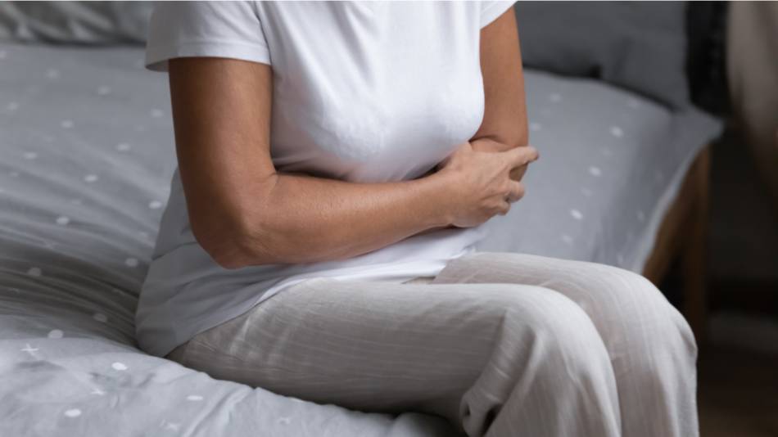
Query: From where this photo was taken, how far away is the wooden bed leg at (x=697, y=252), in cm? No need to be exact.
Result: The distance between the lens and the wooden bed leg at (x=697, y=252) is 234 centimeters.
